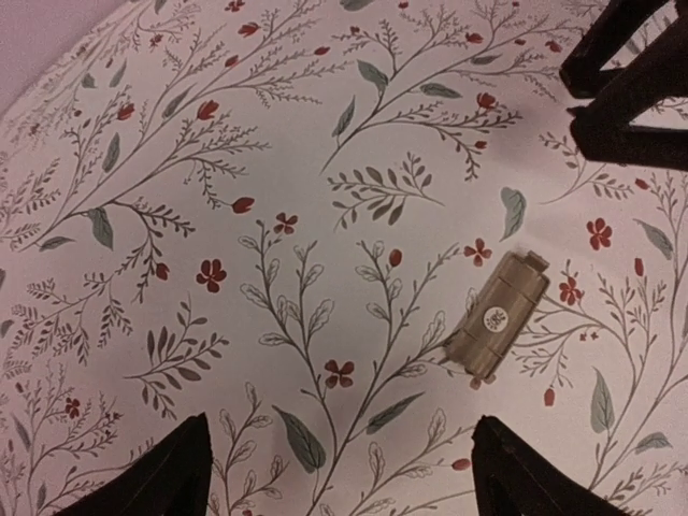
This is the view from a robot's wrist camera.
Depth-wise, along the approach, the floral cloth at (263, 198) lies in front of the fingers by 11.5 centimeters.
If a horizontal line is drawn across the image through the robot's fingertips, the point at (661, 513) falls below it.
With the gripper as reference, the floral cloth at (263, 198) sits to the left.
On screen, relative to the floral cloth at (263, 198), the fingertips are lower.
